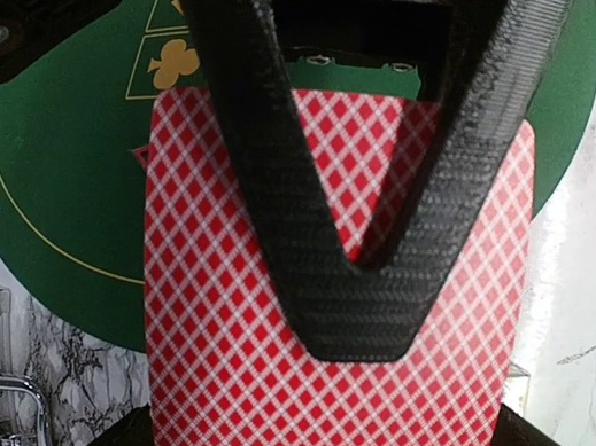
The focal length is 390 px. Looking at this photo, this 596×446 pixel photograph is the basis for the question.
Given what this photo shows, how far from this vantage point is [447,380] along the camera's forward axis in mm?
57

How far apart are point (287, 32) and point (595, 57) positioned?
0.193m

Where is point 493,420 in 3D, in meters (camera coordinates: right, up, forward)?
(0.035, -0.036, 0.058)

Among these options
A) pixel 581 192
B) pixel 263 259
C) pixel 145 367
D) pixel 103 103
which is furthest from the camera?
pixel 103 103

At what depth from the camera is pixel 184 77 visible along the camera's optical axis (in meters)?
0.195

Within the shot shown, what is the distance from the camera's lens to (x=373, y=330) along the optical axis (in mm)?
54

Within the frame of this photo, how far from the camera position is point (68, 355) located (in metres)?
0.192

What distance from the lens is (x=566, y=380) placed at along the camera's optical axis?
14.6 cm

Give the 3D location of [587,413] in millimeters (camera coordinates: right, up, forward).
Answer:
(145, -96, 141)

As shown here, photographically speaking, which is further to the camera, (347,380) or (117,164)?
(117,164)

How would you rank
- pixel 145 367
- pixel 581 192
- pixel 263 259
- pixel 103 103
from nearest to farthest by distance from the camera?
pixel 263 259 < pixel 581 192 < pixel 145 367 < pixel 103 103

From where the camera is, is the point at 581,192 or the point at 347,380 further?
the point at 581,192

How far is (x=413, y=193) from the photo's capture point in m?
0.053

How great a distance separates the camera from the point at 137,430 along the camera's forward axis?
0.073m

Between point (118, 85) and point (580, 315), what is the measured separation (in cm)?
27.8

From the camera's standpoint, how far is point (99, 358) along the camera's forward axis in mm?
188

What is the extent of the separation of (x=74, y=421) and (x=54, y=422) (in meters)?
0.019

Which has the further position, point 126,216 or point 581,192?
point 126,216

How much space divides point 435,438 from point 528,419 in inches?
5.41

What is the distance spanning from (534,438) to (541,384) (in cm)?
11.8

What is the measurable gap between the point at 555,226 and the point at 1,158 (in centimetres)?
34.0

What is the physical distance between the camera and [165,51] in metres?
0.200

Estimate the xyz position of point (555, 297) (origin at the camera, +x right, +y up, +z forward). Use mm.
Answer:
(121, -35, 152)
